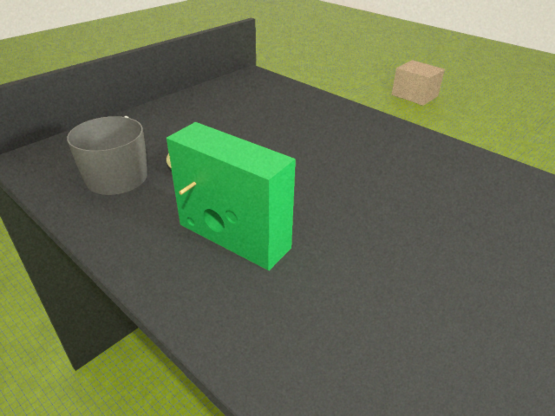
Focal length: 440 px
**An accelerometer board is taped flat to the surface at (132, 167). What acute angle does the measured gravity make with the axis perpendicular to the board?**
around 85 degrees

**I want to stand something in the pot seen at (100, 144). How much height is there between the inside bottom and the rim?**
around 10.7 centimeters

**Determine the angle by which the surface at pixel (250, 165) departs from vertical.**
around 89 degrees

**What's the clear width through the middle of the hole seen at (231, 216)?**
around 2.6 centimeters

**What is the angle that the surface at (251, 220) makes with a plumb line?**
around 0 degrees

